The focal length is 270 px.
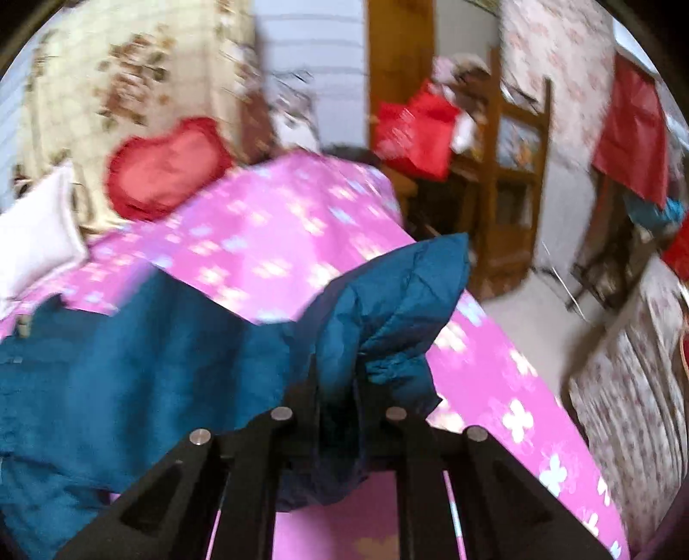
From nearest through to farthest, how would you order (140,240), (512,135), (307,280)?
(307,280) < (140,240) < (512,135)

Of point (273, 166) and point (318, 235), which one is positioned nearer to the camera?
point (318, 235)

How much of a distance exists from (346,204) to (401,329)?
0.402 metres

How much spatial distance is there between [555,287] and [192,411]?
1453mm

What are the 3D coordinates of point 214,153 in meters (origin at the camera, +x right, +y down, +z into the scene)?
(-0.368, -0.441, 0.679)

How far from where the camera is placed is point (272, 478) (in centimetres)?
5.3

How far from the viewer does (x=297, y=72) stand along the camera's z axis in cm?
66.9

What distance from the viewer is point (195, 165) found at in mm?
643

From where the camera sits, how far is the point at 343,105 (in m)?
0.818

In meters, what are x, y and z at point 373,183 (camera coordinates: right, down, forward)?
(0.106, -0.284, 0.631)

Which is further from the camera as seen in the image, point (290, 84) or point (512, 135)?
point (290, 84)

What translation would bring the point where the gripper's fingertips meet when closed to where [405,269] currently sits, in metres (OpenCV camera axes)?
(0.029, -0.047, -0.021)

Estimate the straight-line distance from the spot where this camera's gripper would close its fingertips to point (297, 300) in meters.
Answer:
0.185

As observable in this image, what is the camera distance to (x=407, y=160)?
71.8cm

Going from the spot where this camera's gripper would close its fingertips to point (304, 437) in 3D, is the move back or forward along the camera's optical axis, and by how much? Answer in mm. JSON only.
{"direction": "back", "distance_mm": 61}

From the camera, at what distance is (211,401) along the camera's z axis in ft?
0.462

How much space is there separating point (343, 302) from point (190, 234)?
0.468 metres

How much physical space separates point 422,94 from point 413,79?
0.595 ft

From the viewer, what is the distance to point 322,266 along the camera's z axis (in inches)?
13.42

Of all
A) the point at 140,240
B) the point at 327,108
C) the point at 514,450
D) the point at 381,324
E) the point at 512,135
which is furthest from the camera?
the point at 327,108

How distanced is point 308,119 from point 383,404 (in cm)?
99.3

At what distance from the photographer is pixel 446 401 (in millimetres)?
202

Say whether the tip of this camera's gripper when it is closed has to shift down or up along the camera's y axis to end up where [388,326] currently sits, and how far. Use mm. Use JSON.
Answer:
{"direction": "up", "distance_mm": 24}

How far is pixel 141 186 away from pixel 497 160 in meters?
1.074

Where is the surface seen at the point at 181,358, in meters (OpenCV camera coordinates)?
(-0.097, 0.041, 0.147)

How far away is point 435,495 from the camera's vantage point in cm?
4.3
